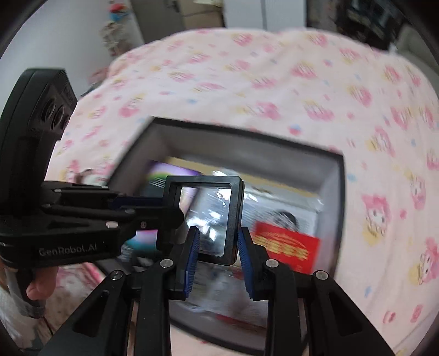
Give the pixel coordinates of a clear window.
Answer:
(236, 216)

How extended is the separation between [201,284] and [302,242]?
0.137m

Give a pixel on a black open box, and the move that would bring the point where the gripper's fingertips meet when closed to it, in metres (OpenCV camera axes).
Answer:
[332, 158], offset (0.152, -0.074, 0.055)

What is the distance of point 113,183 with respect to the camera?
21.9 centimetres

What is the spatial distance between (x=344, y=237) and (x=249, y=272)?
0.220 metres

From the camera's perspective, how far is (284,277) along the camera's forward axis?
6.5 cm

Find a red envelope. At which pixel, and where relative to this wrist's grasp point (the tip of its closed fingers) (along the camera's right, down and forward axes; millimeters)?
(291, 248), offset (93, 41, 60)

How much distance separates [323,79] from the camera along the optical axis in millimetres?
388

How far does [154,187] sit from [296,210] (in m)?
0.222

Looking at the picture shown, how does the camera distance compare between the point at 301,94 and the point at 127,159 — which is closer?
the point at 127,159

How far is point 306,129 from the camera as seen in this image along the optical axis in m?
0.325

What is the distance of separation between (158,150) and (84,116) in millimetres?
552

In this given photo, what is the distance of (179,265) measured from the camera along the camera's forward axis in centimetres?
7.5

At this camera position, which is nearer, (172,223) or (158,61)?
(172,223)

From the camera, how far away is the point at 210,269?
0.189m

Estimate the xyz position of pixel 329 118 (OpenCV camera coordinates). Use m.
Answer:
(0.284, -0.174, 0.333)

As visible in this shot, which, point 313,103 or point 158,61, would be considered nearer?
point 313,103

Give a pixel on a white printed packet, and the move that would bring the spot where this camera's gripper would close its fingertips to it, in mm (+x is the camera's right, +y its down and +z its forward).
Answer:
(277,202), offset (85, -14, 99)

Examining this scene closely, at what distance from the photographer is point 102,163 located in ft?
1.224

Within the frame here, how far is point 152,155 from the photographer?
28.5cm

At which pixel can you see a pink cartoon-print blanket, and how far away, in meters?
(274, 82), 0.429 meters

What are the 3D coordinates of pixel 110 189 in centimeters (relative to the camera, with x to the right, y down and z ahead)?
(-15.6, 0.3, 21.4)
